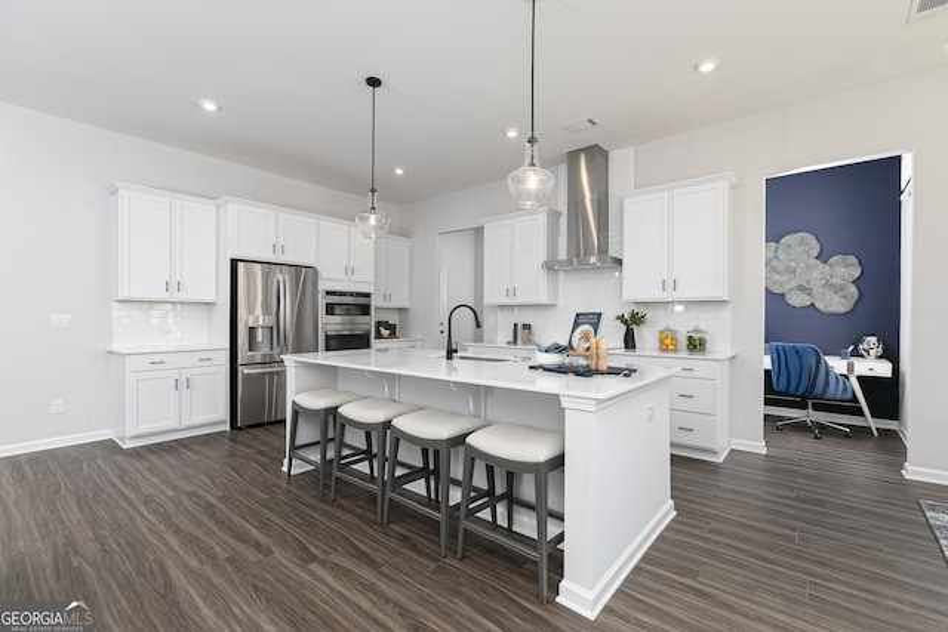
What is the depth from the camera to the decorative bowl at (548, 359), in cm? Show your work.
Opposite edges: (535, 357), (565, 359)
True size across the view ≈ 18.4 cm
Size in the image = √((565 - 535)² + (359 - 357)²) = 30 px
Focal length ≈ 440 px
Depth = focal length × true size / size in the image = 440 × 18.4 / 30 = 269.9 cm
